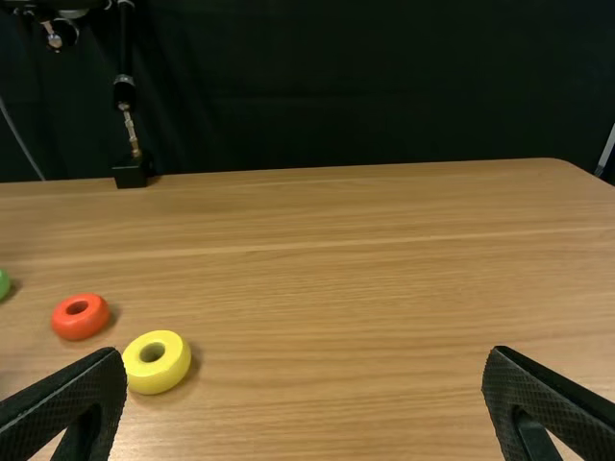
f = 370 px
- Can you tell me which is farther away, the spot at pixel (515, 78) or the spot at pixel (101, 259)?
- the spot at pixel (515, 78)
- Depth reading at the spot at pixel (228, 184)? No need to be exact.
- around 22 in
- Looking at this photo, what's the depth of the spot at pixel (559, 169)? No need to be exact.
- around 23 in
- How far do you reckon the spot at pixel (151, 15) is from the spot at pixel (50, 324)? No need to be exact.
- around 20 in
- closer to camera: the spot at pixel (151, 15) or the spot at pixel (50, 324)?
- the spot at pixel (50, 324)
- does the camera sit more than 30 in from the spot at pixel (532, 261)
(Y/N)
- N
